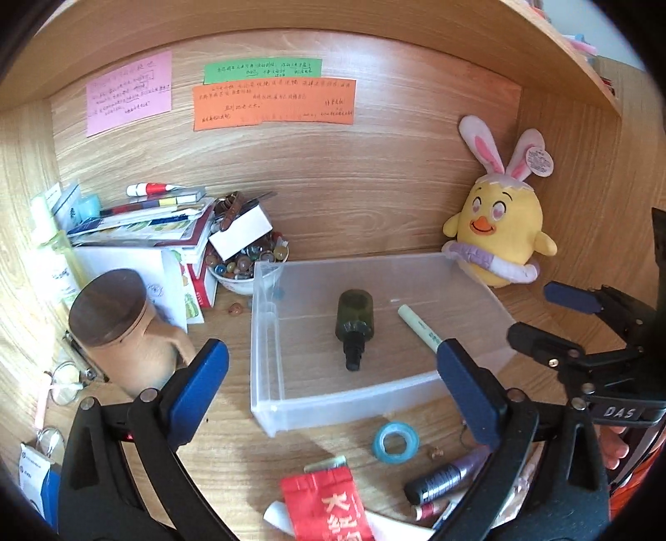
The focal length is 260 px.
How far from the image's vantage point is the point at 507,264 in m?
0.29

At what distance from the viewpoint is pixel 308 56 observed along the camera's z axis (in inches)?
9.09

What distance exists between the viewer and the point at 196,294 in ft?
0.89

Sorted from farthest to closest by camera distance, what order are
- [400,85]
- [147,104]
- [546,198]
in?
[546,198], [400,85], [147,104]

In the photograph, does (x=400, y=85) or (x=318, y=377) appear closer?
(x=318, y=377)

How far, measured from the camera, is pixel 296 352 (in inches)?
10.55

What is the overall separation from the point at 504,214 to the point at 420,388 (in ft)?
0.89

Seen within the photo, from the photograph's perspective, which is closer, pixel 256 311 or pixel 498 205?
pixel 256 311

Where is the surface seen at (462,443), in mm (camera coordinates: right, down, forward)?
(126, 169, 181)

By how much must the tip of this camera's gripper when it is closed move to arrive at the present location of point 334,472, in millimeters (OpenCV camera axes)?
(2, 115, 14)

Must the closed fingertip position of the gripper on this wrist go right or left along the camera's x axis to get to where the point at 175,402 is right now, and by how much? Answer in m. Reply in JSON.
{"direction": "left", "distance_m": 0.050}

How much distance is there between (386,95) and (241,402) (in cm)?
40.4

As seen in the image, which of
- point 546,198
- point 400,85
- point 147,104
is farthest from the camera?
point 546,198

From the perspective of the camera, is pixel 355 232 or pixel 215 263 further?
pixel 355 232

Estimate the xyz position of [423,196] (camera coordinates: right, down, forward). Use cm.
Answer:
(14.9, -12.1, 39.3)

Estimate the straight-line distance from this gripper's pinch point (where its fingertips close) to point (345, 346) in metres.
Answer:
0.12

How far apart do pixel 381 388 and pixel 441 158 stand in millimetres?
355

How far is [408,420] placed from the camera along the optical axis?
208 mm

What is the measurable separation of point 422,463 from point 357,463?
0.06 m

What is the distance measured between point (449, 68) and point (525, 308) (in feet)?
1.30

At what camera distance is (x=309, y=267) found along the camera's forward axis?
0.911ft

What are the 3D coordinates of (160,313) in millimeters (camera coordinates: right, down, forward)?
(-176, 45, 216)

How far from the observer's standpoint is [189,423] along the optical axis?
0.07m

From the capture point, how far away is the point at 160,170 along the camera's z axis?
0.27 m

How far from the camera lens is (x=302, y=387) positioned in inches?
9.23

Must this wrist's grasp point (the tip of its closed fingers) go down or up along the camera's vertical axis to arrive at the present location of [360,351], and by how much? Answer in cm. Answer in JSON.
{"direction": "down", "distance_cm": 4.3}
